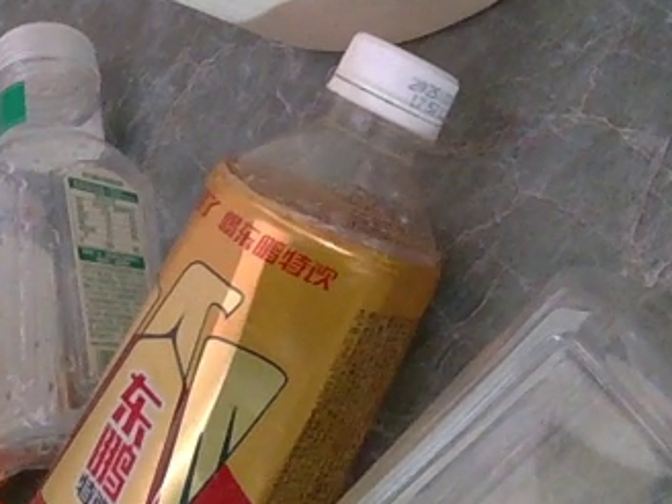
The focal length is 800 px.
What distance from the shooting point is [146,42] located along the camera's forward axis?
32.7cm

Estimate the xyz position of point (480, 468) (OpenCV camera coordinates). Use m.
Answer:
(0.026, 0.039, 0.150)

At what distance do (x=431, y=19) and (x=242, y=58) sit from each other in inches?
3.48

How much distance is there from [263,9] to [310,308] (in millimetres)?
88

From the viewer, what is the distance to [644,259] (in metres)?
0.19

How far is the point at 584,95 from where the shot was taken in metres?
0.20

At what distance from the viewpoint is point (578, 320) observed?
0.470ft

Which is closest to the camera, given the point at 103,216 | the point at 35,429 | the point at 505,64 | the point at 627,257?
the point at 627,257

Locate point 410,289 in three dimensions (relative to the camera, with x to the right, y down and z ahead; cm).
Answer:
(1.8, 0.9, 19.4)

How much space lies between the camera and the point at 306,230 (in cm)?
18.1

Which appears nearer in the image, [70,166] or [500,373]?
[500,373]

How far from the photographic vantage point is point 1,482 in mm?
306

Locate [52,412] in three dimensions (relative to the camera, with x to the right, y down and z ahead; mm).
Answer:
(-83, 47, 242)

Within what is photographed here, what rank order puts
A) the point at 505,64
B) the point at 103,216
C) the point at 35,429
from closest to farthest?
the point at 505,64
the point at 35,429
the point at 103,216

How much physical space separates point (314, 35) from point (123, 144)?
0.12 meters

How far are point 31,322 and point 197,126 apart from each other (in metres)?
0.10

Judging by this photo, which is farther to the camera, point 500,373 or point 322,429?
point 322,429

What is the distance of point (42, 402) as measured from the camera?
240 millimetres

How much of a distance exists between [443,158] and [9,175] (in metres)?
0.15

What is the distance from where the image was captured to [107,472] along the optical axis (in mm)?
199

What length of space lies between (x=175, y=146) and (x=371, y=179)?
13.3 centimetres

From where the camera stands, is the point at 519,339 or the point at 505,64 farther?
the point at 505,64

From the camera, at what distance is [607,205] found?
0.644 ft
